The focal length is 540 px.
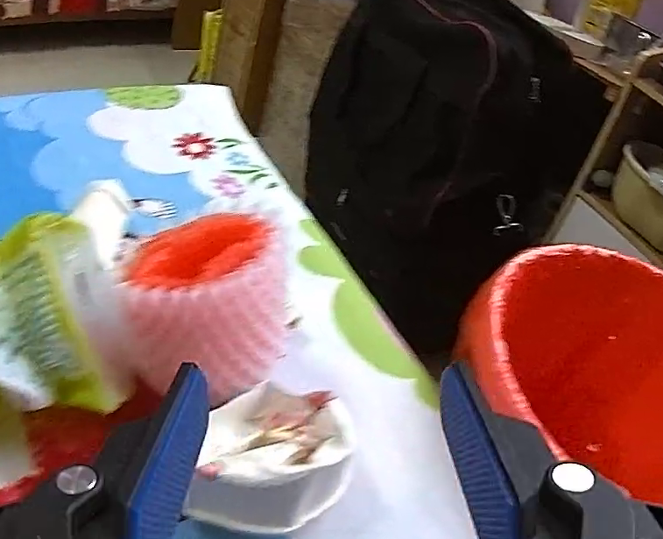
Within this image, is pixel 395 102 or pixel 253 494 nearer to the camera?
pixel 253 494

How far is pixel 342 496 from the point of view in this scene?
0.238 meters

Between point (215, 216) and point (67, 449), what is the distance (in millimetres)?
129

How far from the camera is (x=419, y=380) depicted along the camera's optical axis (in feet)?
0.996

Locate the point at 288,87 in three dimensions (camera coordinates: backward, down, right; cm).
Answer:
(-143.2, -50.3, -11.8)

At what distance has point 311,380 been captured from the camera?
0.937ft

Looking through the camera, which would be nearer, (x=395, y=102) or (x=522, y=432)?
(x=522, y=432)

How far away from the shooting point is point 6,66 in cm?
171.2

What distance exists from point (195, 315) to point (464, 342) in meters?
0.174

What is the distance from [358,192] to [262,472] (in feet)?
2.752

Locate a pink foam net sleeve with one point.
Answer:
[206, 305]

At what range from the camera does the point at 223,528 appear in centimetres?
21.1

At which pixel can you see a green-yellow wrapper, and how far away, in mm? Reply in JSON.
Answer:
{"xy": [22, 314], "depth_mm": 188}

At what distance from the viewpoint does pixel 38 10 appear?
1710 mm

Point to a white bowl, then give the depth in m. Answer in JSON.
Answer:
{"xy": [276, 460], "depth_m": 0.205}

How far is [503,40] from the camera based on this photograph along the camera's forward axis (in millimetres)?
707

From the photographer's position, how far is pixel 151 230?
0.344m

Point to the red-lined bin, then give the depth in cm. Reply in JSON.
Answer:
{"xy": [617, 359], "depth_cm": 42.4}

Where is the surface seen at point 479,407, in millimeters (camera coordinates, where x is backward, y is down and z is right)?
(-98, 26, 28)

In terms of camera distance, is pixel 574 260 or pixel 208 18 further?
pixel 208 18

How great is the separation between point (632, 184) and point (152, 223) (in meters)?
0.682
